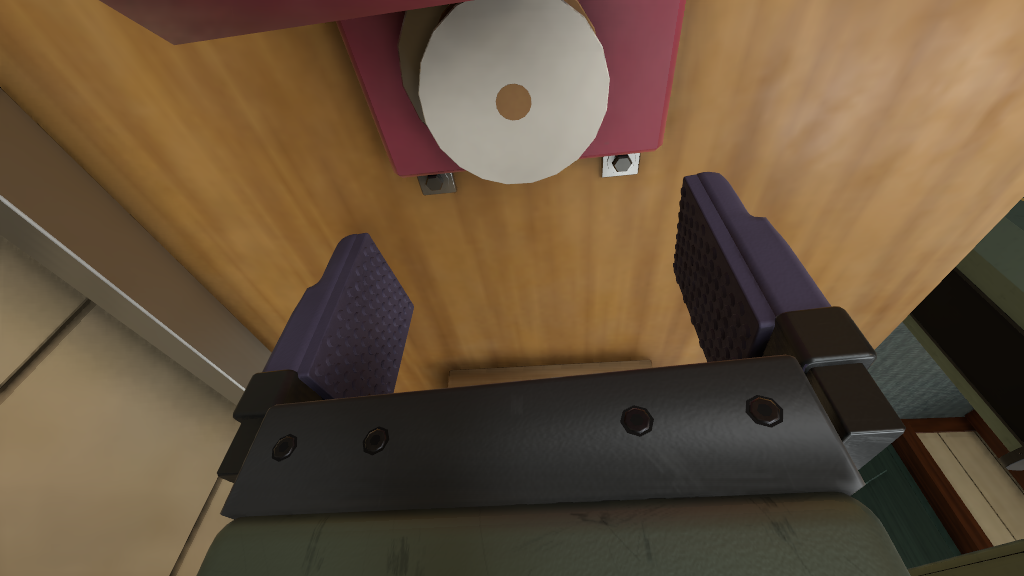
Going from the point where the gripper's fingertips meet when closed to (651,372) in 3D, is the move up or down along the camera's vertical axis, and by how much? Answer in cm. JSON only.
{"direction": "down", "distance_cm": 2.6}

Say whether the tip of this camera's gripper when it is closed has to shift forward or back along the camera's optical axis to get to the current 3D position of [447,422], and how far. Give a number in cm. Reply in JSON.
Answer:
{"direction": "back", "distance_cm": 6.4}

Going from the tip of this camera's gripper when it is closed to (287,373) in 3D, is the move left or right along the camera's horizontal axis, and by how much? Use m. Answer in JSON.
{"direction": "left", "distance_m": 0.056}

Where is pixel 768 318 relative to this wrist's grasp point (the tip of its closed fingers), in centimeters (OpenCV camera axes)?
(4.3, 1.8, -5.6)

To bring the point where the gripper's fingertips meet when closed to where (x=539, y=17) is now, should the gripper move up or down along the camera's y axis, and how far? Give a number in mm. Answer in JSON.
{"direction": "up", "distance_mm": 92}

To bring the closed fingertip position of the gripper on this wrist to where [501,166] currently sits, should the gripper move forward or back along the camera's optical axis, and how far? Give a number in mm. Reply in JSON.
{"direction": "forward", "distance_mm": 67}

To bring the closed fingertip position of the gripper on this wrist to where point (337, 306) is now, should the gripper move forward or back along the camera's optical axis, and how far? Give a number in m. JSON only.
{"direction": "back", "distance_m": 0.026}

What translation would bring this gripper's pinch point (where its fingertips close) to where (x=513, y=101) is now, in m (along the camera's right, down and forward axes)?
(-0.004, -0.070, 0.044)

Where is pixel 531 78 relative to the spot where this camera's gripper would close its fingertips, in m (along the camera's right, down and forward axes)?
(0.003, -0.077, 0.037)

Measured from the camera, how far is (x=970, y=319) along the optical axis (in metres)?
0.701

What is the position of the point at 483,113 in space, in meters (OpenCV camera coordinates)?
(-0.013, -0.079, 0.179)

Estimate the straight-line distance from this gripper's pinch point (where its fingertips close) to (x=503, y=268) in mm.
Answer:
193

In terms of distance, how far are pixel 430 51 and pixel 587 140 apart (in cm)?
7.9

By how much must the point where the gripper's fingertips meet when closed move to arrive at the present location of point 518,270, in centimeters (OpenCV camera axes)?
(0.1, -0.2, 19.4)

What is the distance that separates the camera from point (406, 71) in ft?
0.631

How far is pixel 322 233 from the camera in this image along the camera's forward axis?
0.982ft

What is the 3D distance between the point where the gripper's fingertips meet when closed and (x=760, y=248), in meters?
0.067

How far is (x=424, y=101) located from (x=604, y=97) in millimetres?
79

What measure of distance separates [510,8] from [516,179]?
0.074 m

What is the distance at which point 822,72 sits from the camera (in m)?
0.212
